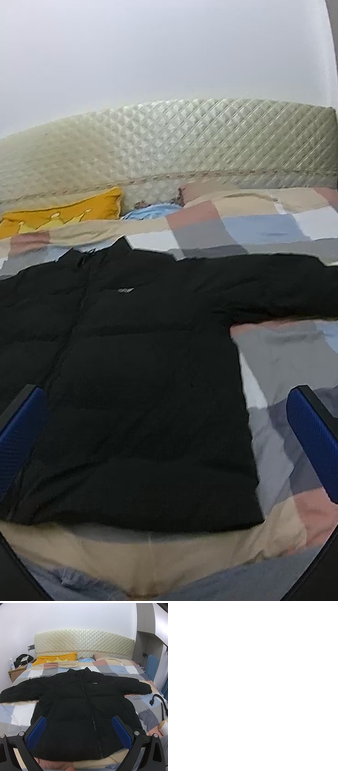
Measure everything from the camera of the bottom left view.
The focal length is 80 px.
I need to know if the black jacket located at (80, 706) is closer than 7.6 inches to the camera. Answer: no
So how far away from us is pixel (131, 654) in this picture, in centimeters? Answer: 122.7 centimeters
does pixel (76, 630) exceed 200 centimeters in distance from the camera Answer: no
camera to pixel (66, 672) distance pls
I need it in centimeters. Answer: 67.8 centimeters
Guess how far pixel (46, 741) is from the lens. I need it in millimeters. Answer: 211 millimeters
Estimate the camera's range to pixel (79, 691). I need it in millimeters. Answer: 502 millimeters
